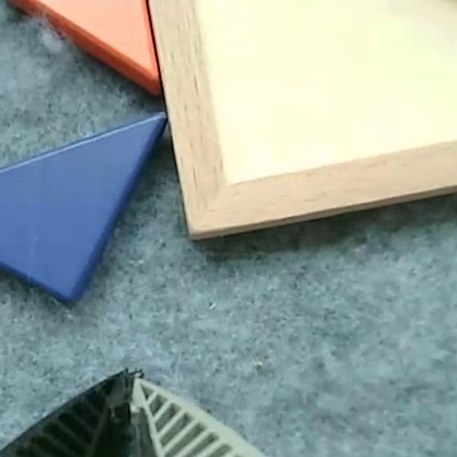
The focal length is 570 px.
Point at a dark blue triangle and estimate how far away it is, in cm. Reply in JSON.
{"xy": [41, 210], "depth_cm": 12.8}
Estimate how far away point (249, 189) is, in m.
0.125
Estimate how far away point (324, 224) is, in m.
0.132
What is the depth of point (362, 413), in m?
0.129
